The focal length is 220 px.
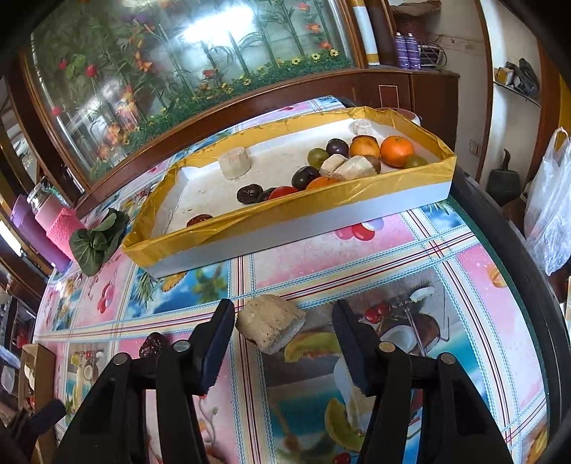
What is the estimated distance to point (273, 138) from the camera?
27.1 cm

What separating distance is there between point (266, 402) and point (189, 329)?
3.16 inches

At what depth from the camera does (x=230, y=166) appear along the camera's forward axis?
0.254 meters

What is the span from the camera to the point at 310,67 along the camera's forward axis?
0.843 m

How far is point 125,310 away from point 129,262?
74mm

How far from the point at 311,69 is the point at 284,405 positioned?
4.126 ft

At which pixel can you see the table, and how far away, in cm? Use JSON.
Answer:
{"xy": [410, 250], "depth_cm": 13.5}

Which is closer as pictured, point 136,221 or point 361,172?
point 361,172

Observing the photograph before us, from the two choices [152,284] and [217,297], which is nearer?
[217,297]

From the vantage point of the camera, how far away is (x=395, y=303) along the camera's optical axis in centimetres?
11.7

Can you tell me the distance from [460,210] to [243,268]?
191 mm

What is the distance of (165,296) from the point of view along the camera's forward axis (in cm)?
17.5

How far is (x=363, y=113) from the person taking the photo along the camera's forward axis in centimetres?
25.1

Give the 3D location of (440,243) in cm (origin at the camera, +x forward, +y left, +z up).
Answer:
(13.0, -11.5, 0.2)

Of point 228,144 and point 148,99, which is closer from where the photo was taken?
point 228,144

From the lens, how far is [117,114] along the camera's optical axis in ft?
2.535

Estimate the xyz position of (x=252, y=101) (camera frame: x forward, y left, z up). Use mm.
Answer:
(885, 146, 701)

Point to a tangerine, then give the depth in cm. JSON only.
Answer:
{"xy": [397, 151], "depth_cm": 17.4}

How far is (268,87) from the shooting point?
86.0cm
